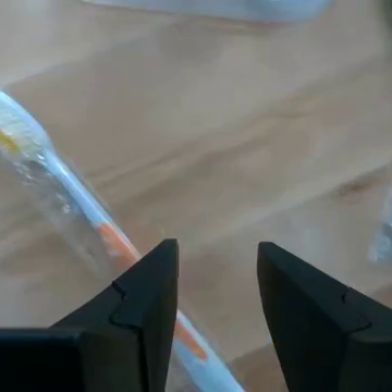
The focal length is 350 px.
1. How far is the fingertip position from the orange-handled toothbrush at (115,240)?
~4.4 cm
